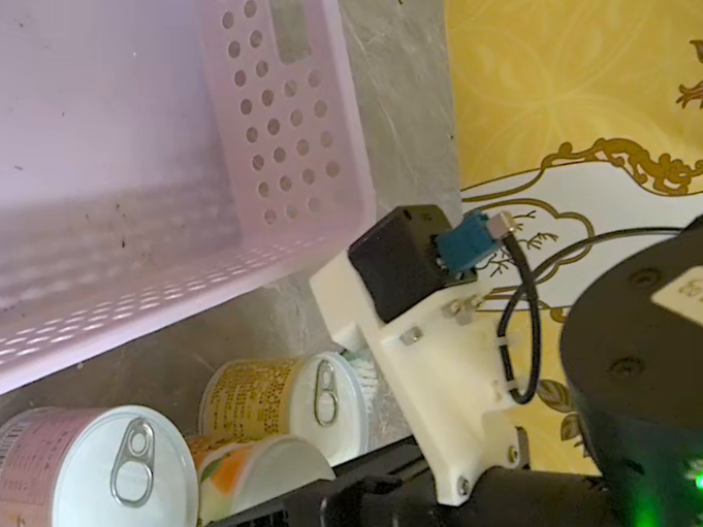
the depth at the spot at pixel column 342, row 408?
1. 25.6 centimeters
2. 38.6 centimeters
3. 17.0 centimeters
2
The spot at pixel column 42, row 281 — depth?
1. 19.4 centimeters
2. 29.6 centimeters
2
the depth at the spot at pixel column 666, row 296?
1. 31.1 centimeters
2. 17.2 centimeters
2
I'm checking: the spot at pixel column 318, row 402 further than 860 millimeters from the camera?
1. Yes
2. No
2
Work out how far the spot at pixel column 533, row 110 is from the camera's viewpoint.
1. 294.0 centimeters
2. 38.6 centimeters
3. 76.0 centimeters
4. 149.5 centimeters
3
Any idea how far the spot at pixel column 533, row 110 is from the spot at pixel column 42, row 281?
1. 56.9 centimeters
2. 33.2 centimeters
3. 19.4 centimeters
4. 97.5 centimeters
1
